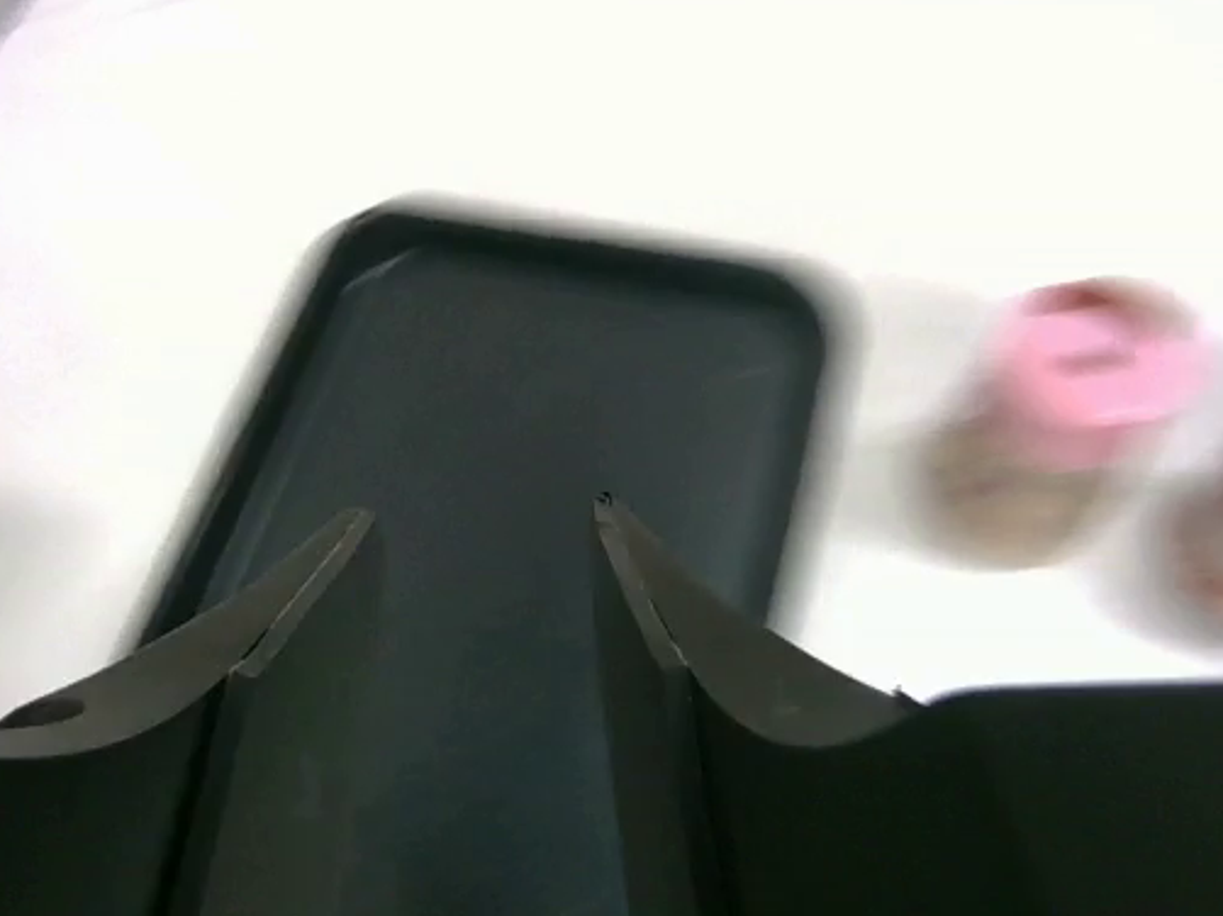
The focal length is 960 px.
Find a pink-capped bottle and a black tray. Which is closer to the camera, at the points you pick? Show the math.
Pink-capped bottle: at (1092, 369), depth ≈ 26.2 cm
Black tray: at (476, 376), depth ≈ 42.5 cm
Compare the depths: 26.2 < 42.5
Closer to the camera: pink-capped bottle
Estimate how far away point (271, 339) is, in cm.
45.7
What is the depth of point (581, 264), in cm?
43.8
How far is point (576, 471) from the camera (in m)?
0.396
